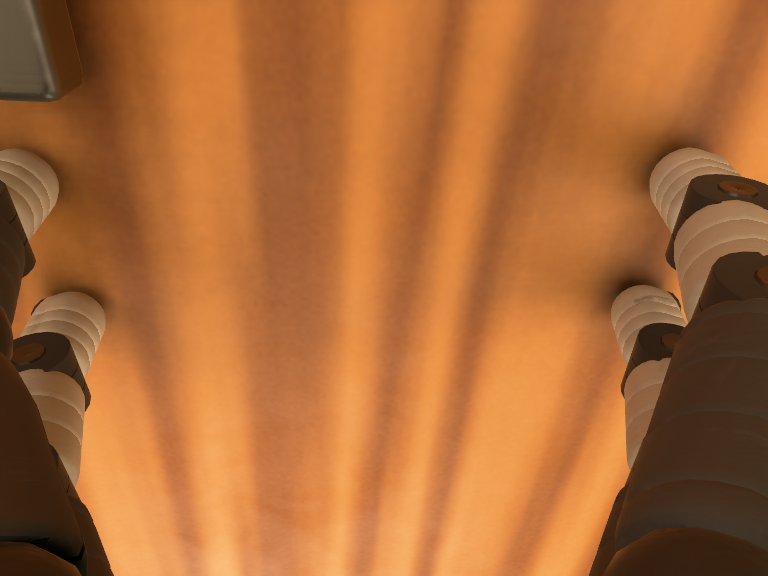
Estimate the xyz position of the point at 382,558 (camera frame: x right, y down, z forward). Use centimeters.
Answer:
(-0.1, 10.7, 22.0)

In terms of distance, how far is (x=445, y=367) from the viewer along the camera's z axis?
164 mm

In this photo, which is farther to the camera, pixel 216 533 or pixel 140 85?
pixel 216 533

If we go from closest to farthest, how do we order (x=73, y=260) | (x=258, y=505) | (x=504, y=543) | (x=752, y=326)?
(x=752, y=326) → (x=73, y=260) → (x=258, y=505) → (x=504, y=543)

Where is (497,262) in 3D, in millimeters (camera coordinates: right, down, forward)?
(29, -7, 144)

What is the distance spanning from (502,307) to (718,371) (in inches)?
3.58

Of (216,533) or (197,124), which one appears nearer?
(197,124)

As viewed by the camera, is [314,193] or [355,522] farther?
[355,522]

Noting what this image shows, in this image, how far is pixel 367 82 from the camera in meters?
0.12

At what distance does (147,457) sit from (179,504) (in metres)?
0.03

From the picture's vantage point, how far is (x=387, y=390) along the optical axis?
0.17 meters

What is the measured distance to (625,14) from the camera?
0.11 m

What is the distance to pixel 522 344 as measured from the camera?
0.16 m

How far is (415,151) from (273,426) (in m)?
0.10

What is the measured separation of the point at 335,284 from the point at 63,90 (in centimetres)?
7.3

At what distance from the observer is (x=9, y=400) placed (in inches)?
2.39

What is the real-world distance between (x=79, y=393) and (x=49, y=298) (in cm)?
3.4

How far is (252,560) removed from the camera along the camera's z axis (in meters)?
0.22

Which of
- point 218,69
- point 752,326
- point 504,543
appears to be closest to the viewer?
point 752,326

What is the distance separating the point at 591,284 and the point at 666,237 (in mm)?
22

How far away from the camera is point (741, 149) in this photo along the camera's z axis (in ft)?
0.42

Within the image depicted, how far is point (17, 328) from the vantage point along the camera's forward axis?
0.490 feet

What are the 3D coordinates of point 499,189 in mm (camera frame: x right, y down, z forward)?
(27, -23, 132)
